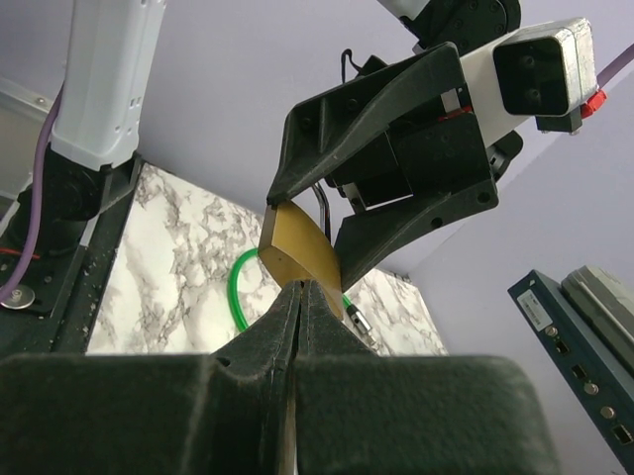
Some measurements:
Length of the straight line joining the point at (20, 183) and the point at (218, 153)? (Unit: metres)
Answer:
roughly 0.318 metres
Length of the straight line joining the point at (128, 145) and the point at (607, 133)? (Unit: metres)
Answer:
roughly 0.853 metres
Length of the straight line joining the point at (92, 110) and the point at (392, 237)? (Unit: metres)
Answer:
roughly 0.281 metres
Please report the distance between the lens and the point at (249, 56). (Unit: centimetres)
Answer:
roughly 61.7 centimetres
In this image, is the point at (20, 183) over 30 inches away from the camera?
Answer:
no
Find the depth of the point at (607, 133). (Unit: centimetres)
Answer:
roughly 75.7 centimetres
